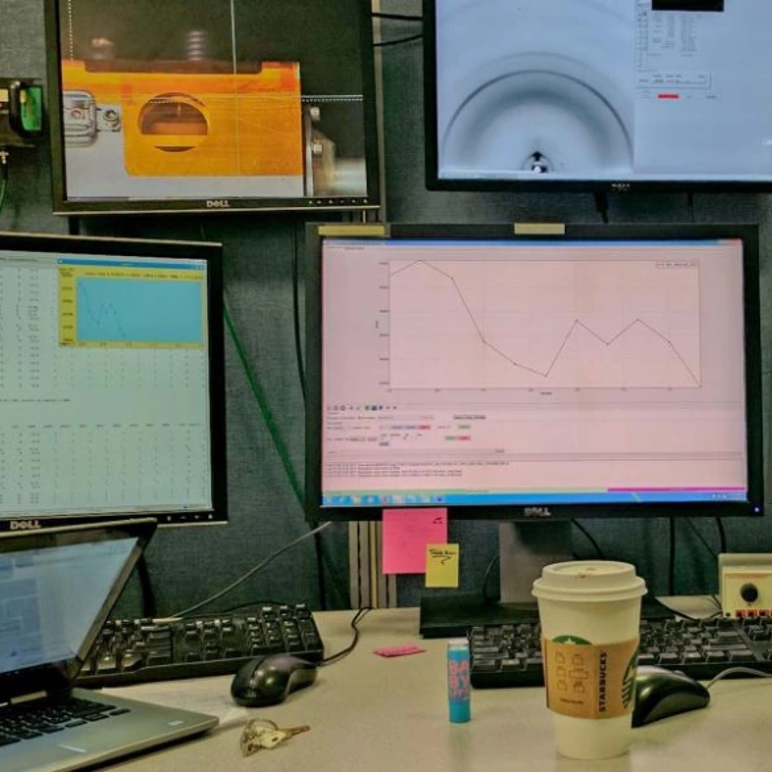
Question: Which object lies further away from the lens, the black keyboard located at (x=653, y=647) or the green cable located at (x=265, y=409)?
Answer: the green cable

Question: From where this photo was taken, how far away is the surface at (x=639, y=496)?
Answer: 1.41 m

Question: Camera-to-dell monitor located at (x=539, y=376) range?
Answer: 1.41 m

Question: Range to the monitor stand located at (x=515, y=585)?
Answer: 1.44 m

Question: Guess how far the surface at (x=387, y=198) is from the lens.
Answer: 1.56 m

Question: Please compute the straight-line distance between the green cable located at (x=265, y=409) and the dell monitor located at (x=539, y=376).
Answer: 0.37 m

